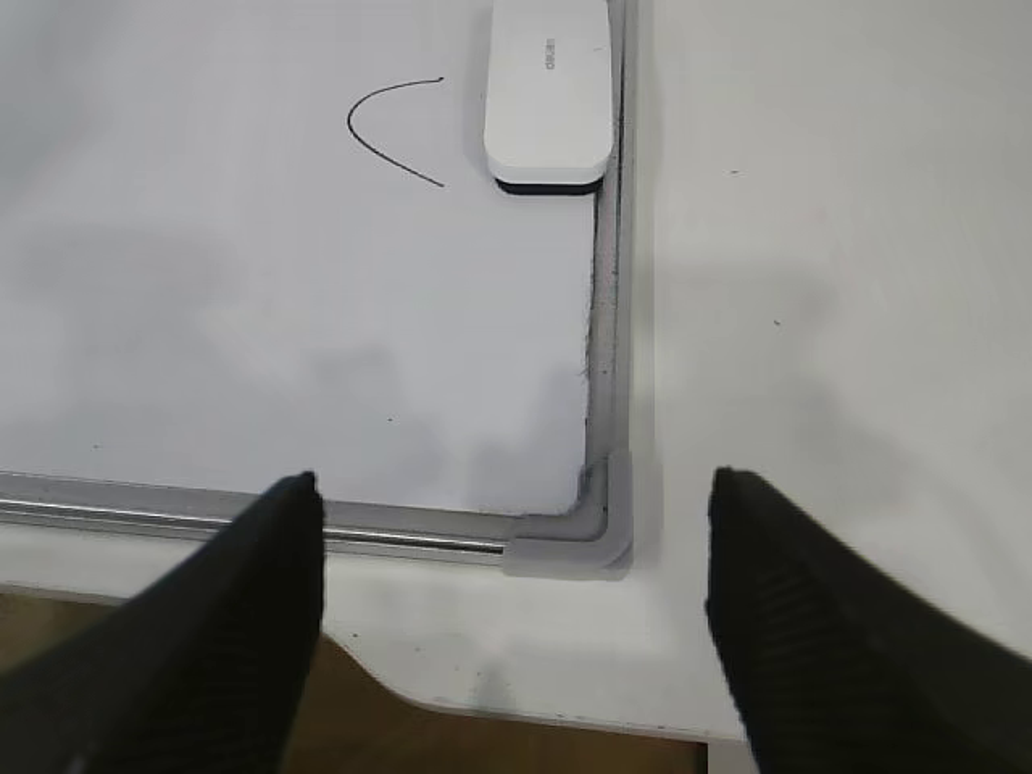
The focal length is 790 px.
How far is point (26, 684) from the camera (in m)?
0.069
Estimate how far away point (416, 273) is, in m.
0.377
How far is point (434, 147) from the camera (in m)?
0.416
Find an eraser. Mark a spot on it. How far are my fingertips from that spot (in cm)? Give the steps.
Where the fingertips would meet: at (511, 523), depth ≈ 12.1 cm
Eraser: at (552, 89), depth ≈ 43.2 cm
Ahead = object depth - fingertip depth = 43.2 - 12.1 = 31.1 cm
Right of the fingertips ≈ 1.9 cm
Down from the fingertips ≈ -17.1 cm
Distance = sqrt(ahead^2 + right^2 + down^2) = sqrt(31.1^2 + 1.9^2 + (-17.1)^2) = 35.5 cm
